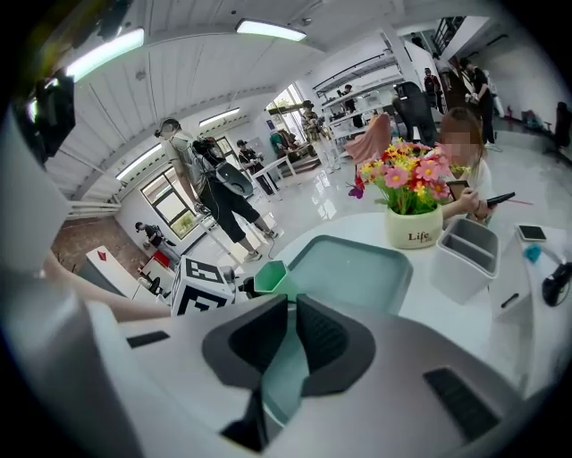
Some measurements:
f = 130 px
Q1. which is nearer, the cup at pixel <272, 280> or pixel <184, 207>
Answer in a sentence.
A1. The nearer to the camera, of the cup at pixel <272, 280> and pixel <184, 207>, is the cup at pixel <272, 280>.

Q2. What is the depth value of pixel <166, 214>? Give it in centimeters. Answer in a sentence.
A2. Seen from the camera, pixel <166, 214> lies at a depth of 312.9 centimeters.

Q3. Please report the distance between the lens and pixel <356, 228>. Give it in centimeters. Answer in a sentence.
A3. Pixel <356, 228> appears at a camera distance of 33.9 centimeters.

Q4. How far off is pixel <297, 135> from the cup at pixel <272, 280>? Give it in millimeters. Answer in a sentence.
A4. The estimated distance from pixel <297, 135> to the cup at pixel <272, 280> is 5730 millimeters.

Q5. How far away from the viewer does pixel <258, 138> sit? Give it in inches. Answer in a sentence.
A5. From the viewpoint of this photo, pixel <258, 138> is 165.1 inches away.

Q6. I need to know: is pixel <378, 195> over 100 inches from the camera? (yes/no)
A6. no

